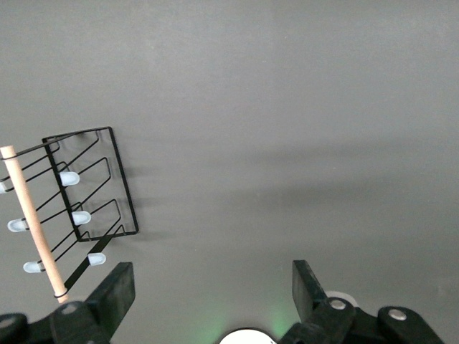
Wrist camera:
Q: lateral offset of the rod from the end effector's fingertips. Report lengths in mm. A rough figure will do. Return JSON. Positive means right.
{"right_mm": -276}
Tool tip moves 100 mm along its heading. Still short of the rod afterwards? Return JSON.
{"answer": true}
